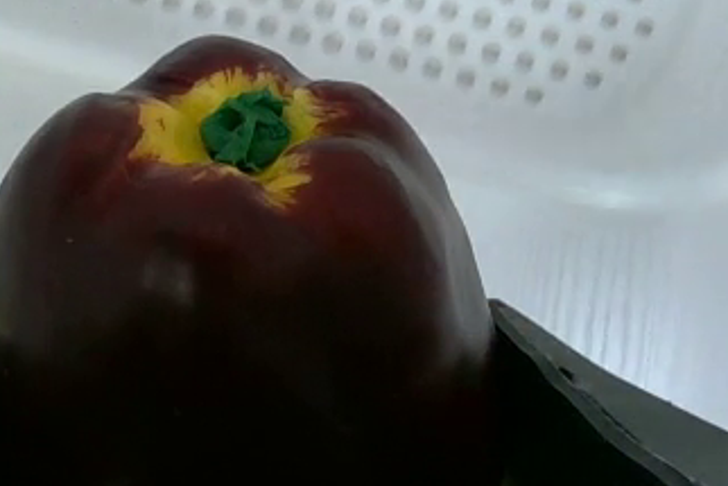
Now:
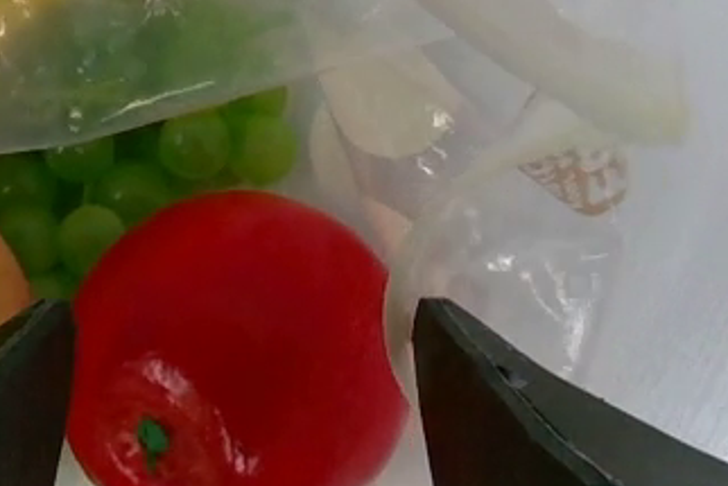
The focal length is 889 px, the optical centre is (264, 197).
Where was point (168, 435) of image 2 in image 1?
moved
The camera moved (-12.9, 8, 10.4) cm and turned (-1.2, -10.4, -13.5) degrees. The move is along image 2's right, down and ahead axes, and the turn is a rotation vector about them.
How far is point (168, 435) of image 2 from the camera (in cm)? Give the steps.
In image 1: it moved, so can't triangulate
Estimated depth ≈ 16.6 cm
